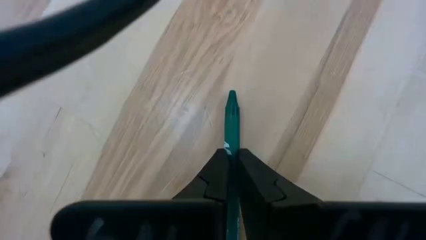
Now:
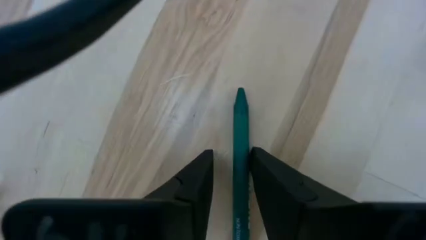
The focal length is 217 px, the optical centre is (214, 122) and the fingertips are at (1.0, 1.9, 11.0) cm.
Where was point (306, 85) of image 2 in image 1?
[315, 84]
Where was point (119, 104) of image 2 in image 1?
[132, 92]
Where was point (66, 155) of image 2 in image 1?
[76, 140]
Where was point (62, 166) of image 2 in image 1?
[71, 151]
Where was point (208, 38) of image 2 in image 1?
[222, 35]
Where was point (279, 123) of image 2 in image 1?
[286, 123]
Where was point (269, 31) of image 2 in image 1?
[281, 33]
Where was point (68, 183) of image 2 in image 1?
[75, 167]
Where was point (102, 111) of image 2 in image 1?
[115, 99]
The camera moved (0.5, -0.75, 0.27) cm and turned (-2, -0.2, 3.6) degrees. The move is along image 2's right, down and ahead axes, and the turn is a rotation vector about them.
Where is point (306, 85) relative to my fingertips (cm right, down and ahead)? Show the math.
Same point in image 1: (315, 84)
Lens distortion: small
Corrected for the turn = (315, 84) rotated by (2, 0.2, -3.6) degrees = (314, 70)
Parallax in y = 70 - 85 = -15 px
Pixels from centre = 70 - 122 = -52 px
Depth = (focal length · move down - pixels from centre · move ahead) / parallax = (217 · (-0.75) - (-52) · 0.27) / (-15) = (-162.75 - (-14.04)) / (-15) = -148.71 / (-15) = 9.9 cm
Right of the camera = (x - centre x) · depth / focal length = (306 - 214) · 9.9 / 217 = 4.2 cm
Down from the camera = (y - centre y) · depth / focal length = (85 - 122) · 9.9 / 217 = -1.7 cm
Offset = (right, down, depth) - fingertips = (4.2, -1.7, 9.9) - (1.0, 1.9, 11.0) = (3.2, -3.6, -1.1) cm
Would closing now pinch that exact spot? no
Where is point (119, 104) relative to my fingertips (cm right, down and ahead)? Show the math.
Same point in image 1: (132, 92)
Lens distortion: small
Corrected for the turn = (132, 92) rotated by (2, 0.2, -3.6) degrees = (130, 90)
Parallax in y = 90 - 104 = -14 px
Pixels from centre = 90 - 122 = -32 px
Depth = (focal length · move down - pixels from centre · move ahead) / parallax = (217 · (-0.75) - (-32) · 0.27) / (-14) = (-162.75 - (-8.64)) / (-14) = -154.11 / (-14) = 11.0 cm
Right of the camera = (x - centre x) · depth / focal length = (119 - 214) · 11.0 / 217 = -4.8 cm
Down from the camera = (y - centre y) · depth / focal length = (104 - 122) · 11.0 / 217 = -0.9 cm
Offset = (right, down, depth) - fingertips = (-4.8, -0.9, 11.0) - (1.0, 1.9, 11.0) = (-5.8, -2.8, 0.0) cm
Would closing now pinch that exact spot? no
